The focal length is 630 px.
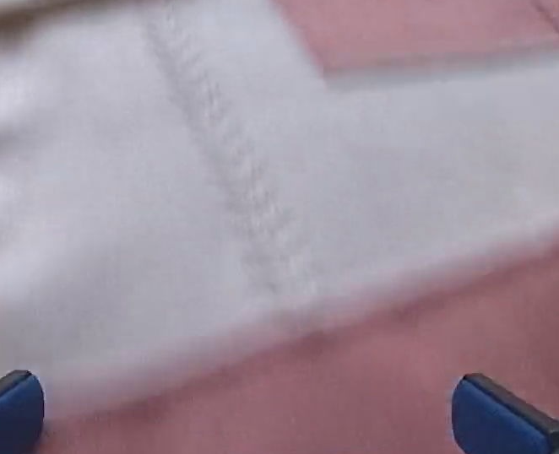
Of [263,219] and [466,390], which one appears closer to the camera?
[466,390]

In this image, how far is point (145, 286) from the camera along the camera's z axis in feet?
0.584

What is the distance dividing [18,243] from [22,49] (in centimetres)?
9.9

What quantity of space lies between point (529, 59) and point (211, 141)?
7.13 inches

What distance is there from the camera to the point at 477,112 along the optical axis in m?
0.260

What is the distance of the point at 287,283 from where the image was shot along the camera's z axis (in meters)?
0.188

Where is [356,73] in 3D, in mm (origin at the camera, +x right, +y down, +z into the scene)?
(33, -65, 260)

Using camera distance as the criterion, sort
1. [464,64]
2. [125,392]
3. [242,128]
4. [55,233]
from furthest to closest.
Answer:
1. [464,64]
2. [242,128]
3. [55,233]
4. [125,392]

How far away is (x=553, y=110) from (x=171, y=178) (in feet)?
0.603

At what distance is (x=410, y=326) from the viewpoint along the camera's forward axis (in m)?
0.186

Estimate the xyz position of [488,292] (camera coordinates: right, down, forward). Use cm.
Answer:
(6.9, 2.1, 19.9)

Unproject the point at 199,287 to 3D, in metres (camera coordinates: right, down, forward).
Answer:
(-0.023, 0.018, 0.181)

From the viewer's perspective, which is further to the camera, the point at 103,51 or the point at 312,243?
the point at 103,51

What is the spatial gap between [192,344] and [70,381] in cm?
3.5

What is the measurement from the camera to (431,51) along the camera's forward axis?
0.926ft

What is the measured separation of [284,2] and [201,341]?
0.591 ft

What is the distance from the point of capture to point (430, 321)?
188 mm

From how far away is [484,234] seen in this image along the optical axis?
0.215 m

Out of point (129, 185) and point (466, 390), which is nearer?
point (466, 390)

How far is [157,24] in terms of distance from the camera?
10.21 inches

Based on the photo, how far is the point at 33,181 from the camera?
0.195 metres

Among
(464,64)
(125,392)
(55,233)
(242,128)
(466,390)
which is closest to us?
(466,390)

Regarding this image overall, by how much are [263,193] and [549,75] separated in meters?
0.180
